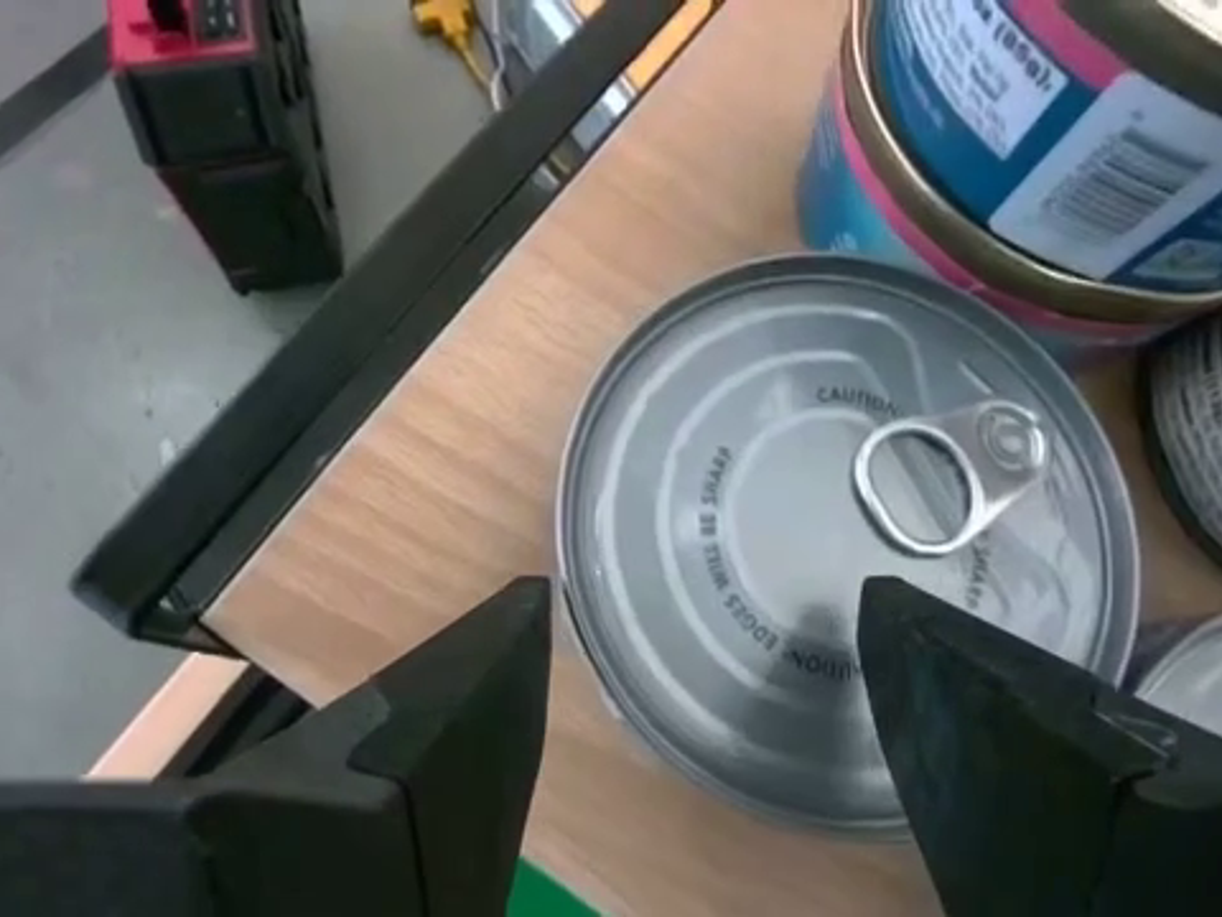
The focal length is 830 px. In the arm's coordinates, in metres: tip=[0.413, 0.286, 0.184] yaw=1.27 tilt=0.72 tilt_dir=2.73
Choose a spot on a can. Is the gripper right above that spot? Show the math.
Can: pixel (826, 398)
Spot straight below the gripper: (704, 616)
Gap right in the image ≈ 0.019 m
Gap up in the image ≈ 0.033 m
Image right, in the arm's axes = (cos(yaw), sin(yaw)) = (cos(1.27), sin(1.27)) = (0.296, 0.955)
Image up, in the arm's axes = (-sin(yaw), cos(yaw)) = (-0.955, 0.296)
Move = gap right × image right + gap up × image up = 0.019 × (0.296, 0.955) + 0.033 × (-0.955, 0.296) = (-0.026, 0.028) m
Goal = tip + move = (0.413, 0.286) + (-0.026, 0.028) = (0.387, 0.314) m
Distance to move = √((-0.026)² + 0.028²) = 0.038 m
Lined up (within 0.02 m)? 0.038 ≥ 0.02, so no
